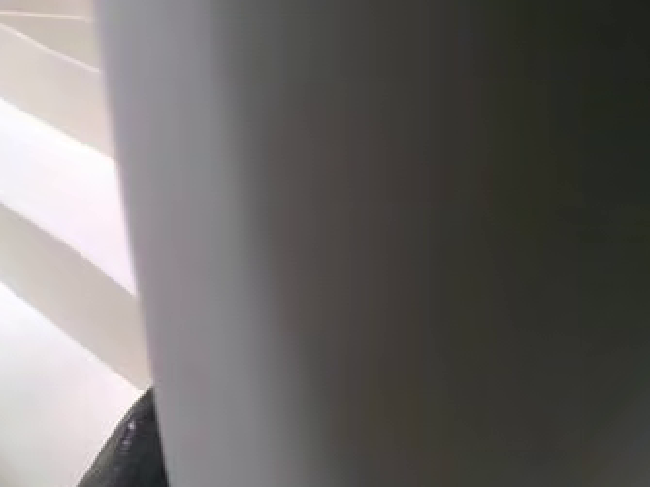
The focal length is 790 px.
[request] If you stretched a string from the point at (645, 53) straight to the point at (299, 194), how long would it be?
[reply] 2.2 cm
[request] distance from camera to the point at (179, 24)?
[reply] 5.4 cm
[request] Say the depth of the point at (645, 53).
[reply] 4.4 cm
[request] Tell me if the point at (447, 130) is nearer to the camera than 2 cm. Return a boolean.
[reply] false
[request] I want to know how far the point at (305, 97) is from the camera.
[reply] 4.9 cm
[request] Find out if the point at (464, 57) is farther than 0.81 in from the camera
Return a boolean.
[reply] true
